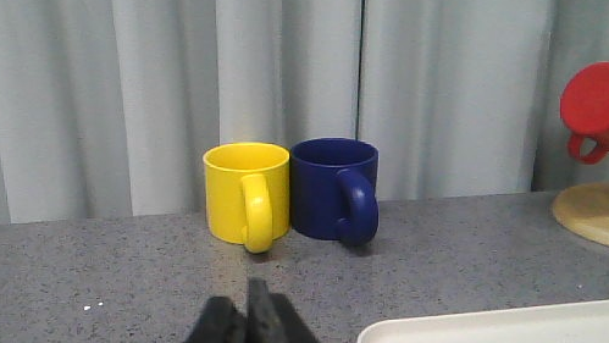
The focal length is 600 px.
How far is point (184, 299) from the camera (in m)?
0.51
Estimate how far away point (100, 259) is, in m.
0.59
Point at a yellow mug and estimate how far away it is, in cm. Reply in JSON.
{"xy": [247, 173], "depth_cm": 56.9}
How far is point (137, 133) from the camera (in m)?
0.65
